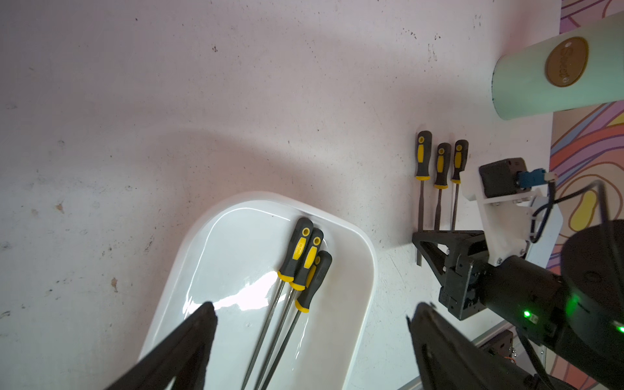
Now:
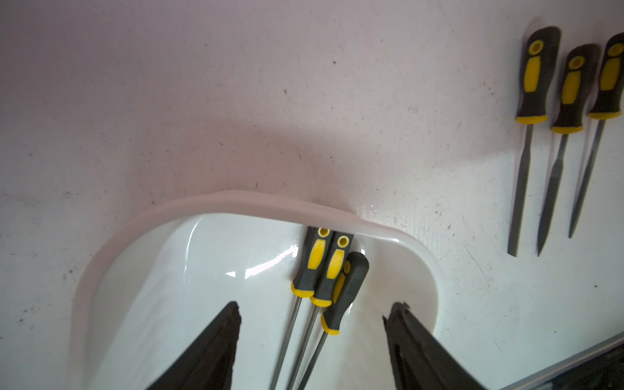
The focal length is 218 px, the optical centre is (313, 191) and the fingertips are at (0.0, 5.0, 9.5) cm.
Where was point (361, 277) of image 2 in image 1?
[327, 267]
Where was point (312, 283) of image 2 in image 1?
[293, 271]
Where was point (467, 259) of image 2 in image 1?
[392, 265]
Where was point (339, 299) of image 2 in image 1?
[310, 284]
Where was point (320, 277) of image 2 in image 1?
[299, 266]
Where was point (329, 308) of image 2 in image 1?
[303, 291]
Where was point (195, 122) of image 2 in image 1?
[230, 151]
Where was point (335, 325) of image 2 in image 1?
[307, 305]
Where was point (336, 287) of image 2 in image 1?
[309, 275]
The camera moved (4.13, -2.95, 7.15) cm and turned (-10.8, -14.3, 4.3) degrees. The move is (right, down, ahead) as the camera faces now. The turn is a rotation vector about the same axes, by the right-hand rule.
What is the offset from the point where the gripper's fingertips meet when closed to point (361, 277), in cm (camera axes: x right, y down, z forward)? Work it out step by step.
In image 1: (327, 267)
Lens distortion: small
Corrected for the turn = (327, 267) rotated by (10.8, 14.3, -4.3) degrees = (386, 222)
Parallax in y = 222 - 277 = -55 px
Pixels from centre = 222 - 191 = 31 px
Depth = (focal length * move down - pixels from centre * move ahead) / parallax = (218 * (-2.95) - 31 * 7.15) / (-55) = (-643.1 - 221.65) / (-55) = -864.75 / (-55) = 15.7 cm
Right of the camera ≈ 3.5 cm
Down from the camera ≈ 5.8 cm
Offset = (right, down, depth) - fingertips = (3.5, 5.8, 15.7) - (0.0, 5.0, 9.5) = (3.5, 0.8, 6.2) cm
Would closing now pinch that exact spot? no
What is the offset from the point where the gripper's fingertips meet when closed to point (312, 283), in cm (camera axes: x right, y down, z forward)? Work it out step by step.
In image 1: (293, 271)
Lens distortion: small
Corrected for the turn = (293, 271) rotated by (10.8, 14.3, -4.3) degrees = (352, 227)
Parallax in y = 227 - 283 = -56 px
Pixels from centre = 227 - 191 = 36 px
Depth = (focal length * move down - pixels from centre * move ahead) / parallax = (218 * (-2.95) - 36 * 7.15) / (-56) = (-643.1 - 257.4) / (-56) = -900.5 / (-56) = 16.1 cm
Right of the camera ≈ 0.0 cm
Down from the camera ≈ 6.3 cm
Offset = (right, down, depth) - fingertips = (0.0, 6.3, 16.1) - (0.0, 5.0, 9.5) = (0.0, 1.3, 6.6) cm
Would closing now pinch that exact spot? no
